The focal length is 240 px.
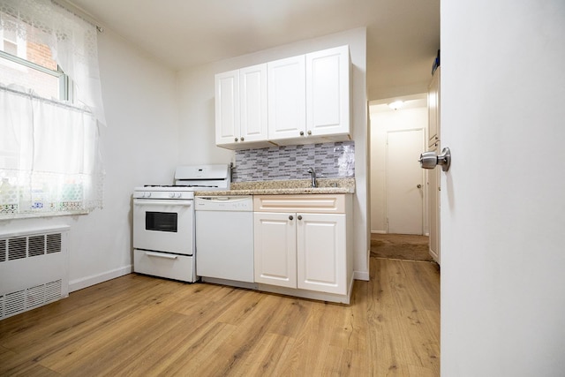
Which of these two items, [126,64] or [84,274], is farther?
[126,64]

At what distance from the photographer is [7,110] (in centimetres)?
165

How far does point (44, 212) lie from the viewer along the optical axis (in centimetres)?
187

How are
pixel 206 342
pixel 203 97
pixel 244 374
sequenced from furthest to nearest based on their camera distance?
pixel 203 97 → pixel 206 342 → pixel 244 374

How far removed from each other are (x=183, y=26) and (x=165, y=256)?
2.24 m

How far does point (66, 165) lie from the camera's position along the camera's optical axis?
198 centimetres

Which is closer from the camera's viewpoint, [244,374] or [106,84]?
[244,374]

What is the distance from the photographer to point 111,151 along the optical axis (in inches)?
93.4

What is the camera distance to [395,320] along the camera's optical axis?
1.55 meters

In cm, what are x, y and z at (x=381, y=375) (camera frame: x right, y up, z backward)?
(46, -86, -109)

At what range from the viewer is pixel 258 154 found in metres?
2.75

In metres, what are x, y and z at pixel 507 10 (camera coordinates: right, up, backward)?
(0.31, 0.25, -0.33)

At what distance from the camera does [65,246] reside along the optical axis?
1.92m

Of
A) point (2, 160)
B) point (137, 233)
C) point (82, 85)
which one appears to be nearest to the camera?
point (2, 160)

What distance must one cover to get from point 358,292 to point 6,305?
2547mm

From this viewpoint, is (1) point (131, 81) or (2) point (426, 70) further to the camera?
(2) point (426, 70)

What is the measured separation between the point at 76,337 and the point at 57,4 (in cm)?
250

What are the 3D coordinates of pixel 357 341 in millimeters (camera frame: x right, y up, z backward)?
(422, -864, -1342)

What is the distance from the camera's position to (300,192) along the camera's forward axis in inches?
73.6

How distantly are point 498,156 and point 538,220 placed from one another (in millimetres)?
130

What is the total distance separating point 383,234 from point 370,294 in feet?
10.5

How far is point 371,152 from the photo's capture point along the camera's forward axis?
513 cm

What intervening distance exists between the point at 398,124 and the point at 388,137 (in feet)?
0.99
